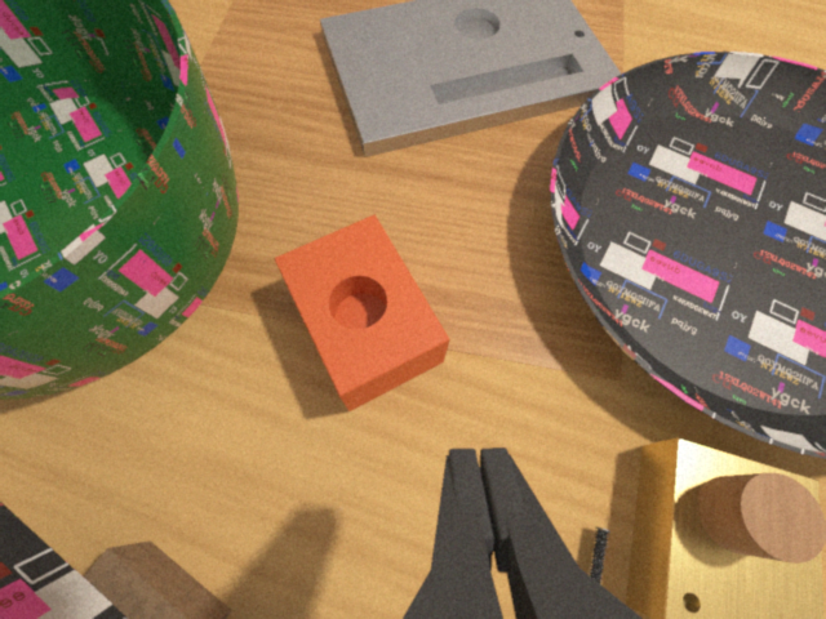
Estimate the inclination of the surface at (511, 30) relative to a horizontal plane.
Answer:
0°
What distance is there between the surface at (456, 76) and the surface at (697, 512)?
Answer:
26 cm
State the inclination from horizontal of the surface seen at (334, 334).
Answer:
0°
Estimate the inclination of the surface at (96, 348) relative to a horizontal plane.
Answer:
83°
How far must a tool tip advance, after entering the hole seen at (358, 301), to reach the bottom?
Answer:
2 cm
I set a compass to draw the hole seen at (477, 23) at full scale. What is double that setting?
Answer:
3 cm
